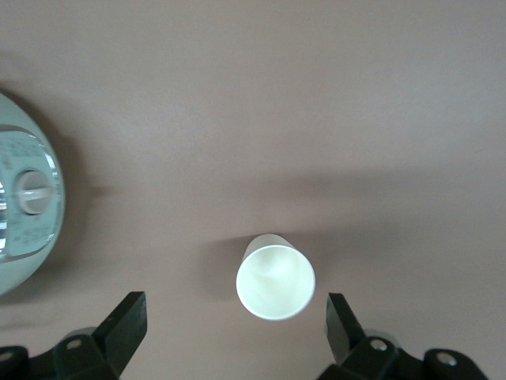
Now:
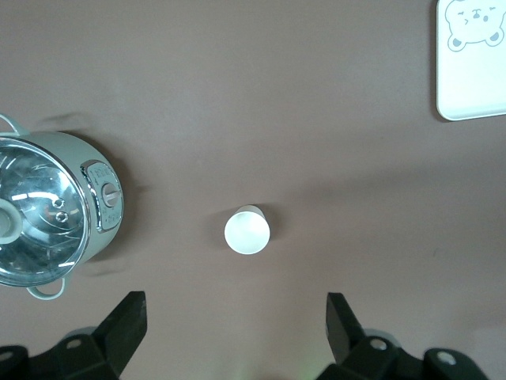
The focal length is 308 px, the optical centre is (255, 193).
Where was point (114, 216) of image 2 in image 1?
[37, 232]
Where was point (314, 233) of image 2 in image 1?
[365, 286]
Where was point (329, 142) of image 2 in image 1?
[403, 149]
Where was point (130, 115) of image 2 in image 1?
[95, 69]
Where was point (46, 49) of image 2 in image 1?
out of view
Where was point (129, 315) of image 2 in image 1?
on the gripper
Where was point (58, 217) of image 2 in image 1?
out of view
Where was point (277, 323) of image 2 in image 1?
out of view
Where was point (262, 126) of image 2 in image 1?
[305, 112]
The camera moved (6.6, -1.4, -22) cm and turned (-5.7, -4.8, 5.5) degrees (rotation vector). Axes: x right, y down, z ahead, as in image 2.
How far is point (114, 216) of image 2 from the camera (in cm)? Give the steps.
Same point in image 1: (37, 232)
Lens distortion: small
Corrected for the turn = (37, 232) rotated by (5.7, 4.8, -5.5) degrees = (79, 218)
Parallax in x = 79 − 114 = -35 px
Pixels from centre = 79 − 255 = -176 px
Depth = (focal length × move right − pixels from centre × move ahead) / parallax = (308 × 6.6 − (-176) × (-22)) / (-35) = (2032.8 − 3872) / (-35) = -1839.2 / (-35) = 52.5 cm
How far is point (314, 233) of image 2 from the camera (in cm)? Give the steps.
Same point in image 1: (365, 286)
Lens distortion: small
Corrected for the turn = (365, 286) rotated by (5.7, 4.8, -5.5) degrees = (399, 244)
Parallax in x = 399 − 314 = 85 px
Pixels from centre = 399 − 255 = 144 px
Depth = (focal length × move right − pixels from centre × move ahead) / parallax = (308 × 6.6 − 144 × (-22)) / 85 = (2032.8 − (-3168)) / 85 = 5200.8 / 85 = 61.2 cm
